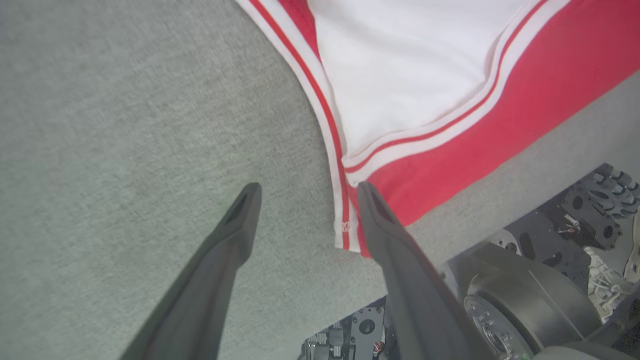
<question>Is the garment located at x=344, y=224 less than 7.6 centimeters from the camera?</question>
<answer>nope</answer>
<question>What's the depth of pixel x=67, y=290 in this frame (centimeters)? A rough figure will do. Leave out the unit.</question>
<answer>13</answer>
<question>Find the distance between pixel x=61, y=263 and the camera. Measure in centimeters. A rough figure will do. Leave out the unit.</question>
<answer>13</answer>
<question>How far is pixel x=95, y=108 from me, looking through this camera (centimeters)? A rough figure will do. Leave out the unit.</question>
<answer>12</answer>
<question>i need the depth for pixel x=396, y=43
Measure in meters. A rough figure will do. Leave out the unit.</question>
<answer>0.13</answer>
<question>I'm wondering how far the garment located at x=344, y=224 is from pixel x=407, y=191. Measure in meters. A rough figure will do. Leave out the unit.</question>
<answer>0.04</answer>
